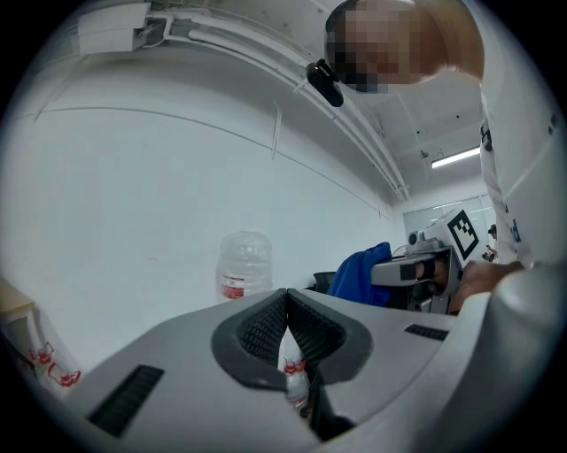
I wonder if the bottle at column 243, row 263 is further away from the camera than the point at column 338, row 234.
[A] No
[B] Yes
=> A
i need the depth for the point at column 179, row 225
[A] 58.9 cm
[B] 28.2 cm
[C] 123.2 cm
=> A
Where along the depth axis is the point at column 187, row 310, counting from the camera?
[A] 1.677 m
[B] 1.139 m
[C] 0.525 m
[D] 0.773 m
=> C
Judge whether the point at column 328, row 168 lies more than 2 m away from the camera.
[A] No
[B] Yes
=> A
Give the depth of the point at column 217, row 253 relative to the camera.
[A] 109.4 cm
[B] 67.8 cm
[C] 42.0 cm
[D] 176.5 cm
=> B
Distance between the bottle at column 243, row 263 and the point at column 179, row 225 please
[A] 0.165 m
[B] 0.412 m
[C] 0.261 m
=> B
